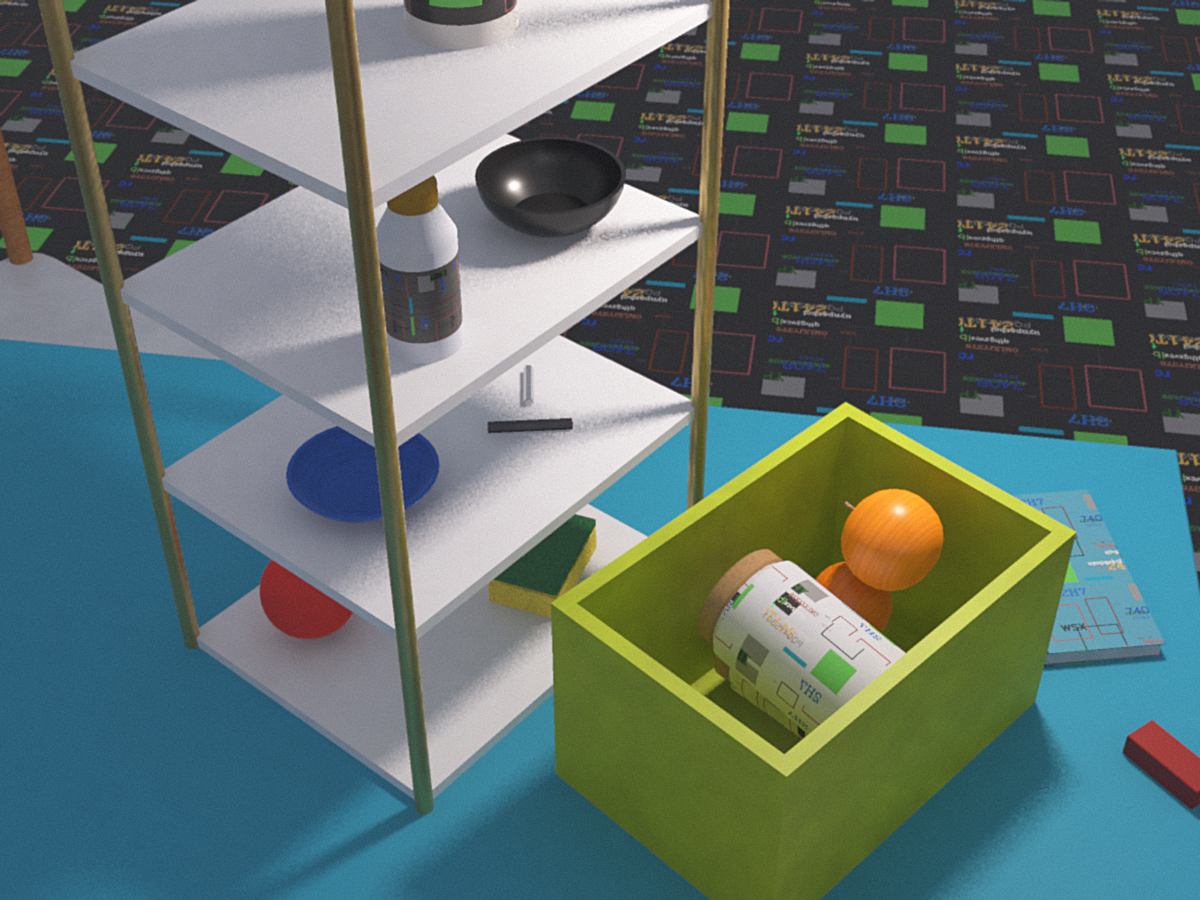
Prompt: What is the distance between pixel (751, 804) and the bowl at pixel (350, 475), measured point to point?
Response: 36.8 cm.

Prompt: What is the distance between the block at pixel (1166, 761) and the jar at pixel (792, 638), measured point to point?
Response: 29.8 cm.

Prompt: What is the distance between pixel (920, 801) and pixel (885, 834), measured point to point?
Response: 3.9 cm.

Prompt: What is the distance between pixel (835, 557) and pixel (705, 194), measured point to point?
Response: 34.2 cm.

Prompt: What is the distance between pixel (977, 639) and pixel (900, 823), measured point to point?
Response: 15.1 cm.

Prompt: Depth reading at the jar at pixel (792, 638)?
Response: 110.0 cm.

